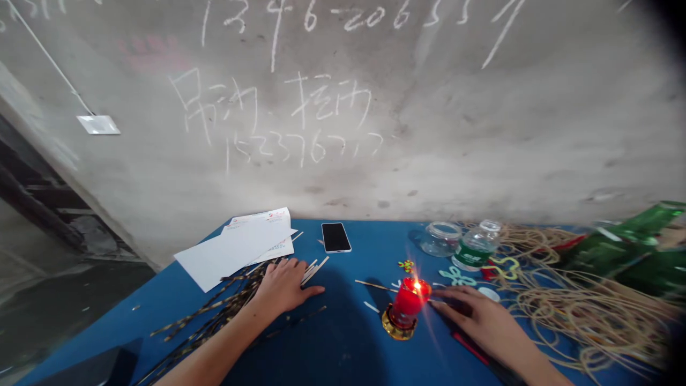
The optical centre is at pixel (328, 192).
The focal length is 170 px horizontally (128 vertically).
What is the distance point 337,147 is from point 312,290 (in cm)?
51.1

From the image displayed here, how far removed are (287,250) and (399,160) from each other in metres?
0.505

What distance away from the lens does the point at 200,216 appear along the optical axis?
0.807 m

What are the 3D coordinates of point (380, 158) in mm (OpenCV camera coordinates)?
(170, -151, 554)

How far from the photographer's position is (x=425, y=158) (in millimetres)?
545

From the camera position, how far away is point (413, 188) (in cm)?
60.1

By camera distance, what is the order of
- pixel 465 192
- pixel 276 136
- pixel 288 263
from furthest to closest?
1. pixel 465 192
2. pixel 276 136
3. pixel 288 263

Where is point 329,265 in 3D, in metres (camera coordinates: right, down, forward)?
(0.002, 0.255, 0.441)

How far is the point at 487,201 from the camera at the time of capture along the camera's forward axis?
614 millimetres

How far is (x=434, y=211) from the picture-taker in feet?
2.135

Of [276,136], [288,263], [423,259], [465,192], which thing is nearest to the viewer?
[288,263]

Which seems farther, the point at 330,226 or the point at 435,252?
the point at 330,226

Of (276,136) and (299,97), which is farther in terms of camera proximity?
(276,136)

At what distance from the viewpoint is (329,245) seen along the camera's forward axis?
1.688ft

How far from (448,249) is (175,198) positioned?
41.81 inches

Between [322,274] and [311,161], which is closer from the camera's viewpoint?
[322,274]

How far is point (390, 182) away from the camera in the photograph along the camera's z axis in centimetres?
59.7

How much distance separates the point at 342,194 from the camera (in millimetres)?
647

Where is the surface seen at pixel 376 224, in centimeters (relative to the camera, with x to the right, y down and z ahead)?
(17.7, 15.8, 62.8)

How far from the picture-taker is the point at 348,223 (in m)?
0.640

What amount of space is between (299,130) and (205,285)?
0.588 m

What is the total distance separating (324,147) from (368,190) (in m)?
0.259

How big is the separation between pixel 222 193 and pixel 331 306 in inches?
25.82
